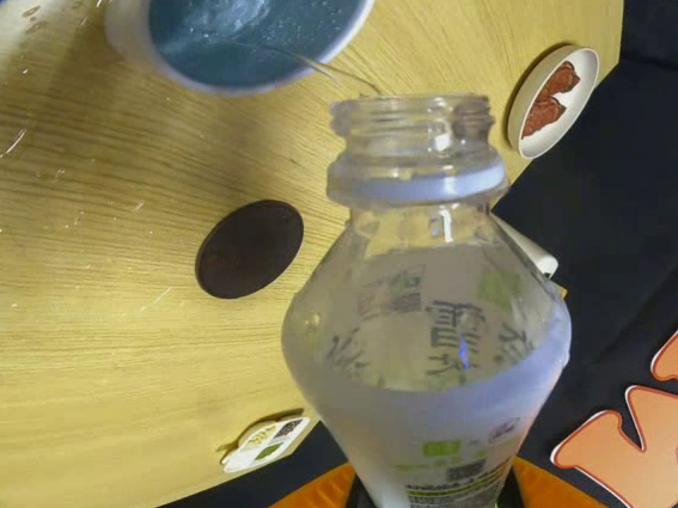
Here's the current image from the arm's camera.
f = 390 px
Any idea how far pixel column 156, row 214 is from the dark round coaster at column 249, row 249 in cm?
8.5 cm

I need to know: is pixel column 671, row 224 over 34 cm from the camera?
yes

What distance separates pixel column 172, row 96 from pixel column 654, row 61 in cm?
92.5 cm

What's farther from the viewpoint: pixel column 172, row 96 or the dark round coaster at column 249, row 249?
the dark round coaster at column 249, row 249

